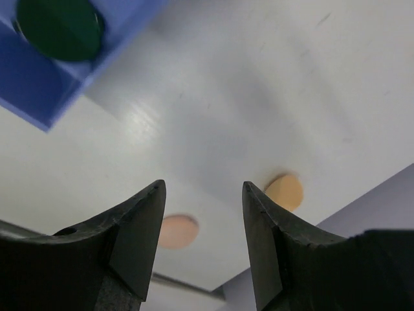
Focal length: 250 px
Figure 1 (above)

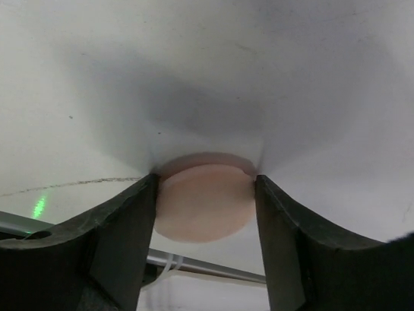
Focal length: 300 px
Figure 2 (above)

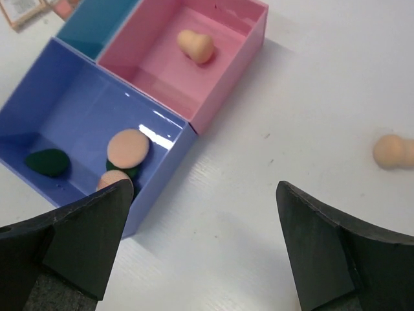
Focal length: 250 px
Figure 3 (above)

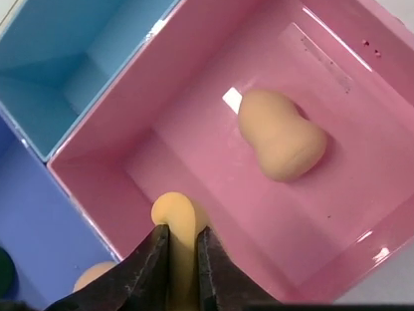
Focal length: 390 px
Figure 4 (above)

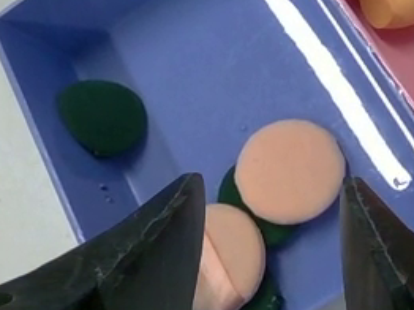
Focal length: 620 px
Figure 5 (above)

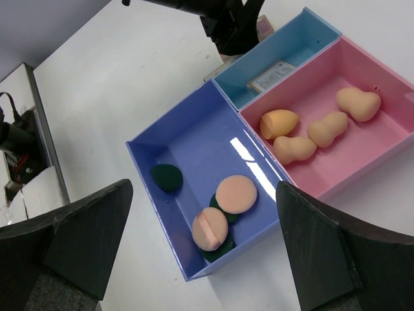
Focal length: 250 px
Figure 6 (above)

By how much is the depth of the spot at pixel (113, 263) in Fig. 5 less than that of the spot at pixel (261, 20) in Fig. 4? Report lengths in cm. 14.8 centimetres
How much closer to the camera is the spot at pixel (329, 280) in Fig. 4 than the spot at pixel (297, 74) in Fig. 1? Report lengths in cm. 3.9 centimetres
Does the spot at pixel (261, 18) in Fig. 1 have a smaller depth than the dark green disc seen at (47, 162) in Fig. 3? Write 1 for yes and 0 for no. 1
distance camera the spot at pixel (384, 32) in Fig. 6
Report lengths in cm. 38.0 centimetres
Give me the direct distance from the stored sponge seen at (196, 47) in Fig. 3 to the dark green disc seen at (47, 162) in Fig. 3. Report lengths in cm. 26.1 centimetres
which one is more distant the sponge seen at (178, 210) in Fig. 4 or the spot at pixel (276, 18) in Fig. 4 the spot at pixel (276, 18) in Fig. 4
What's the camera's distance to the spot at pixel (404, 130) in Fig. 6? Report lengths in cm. 32.3 centimetres
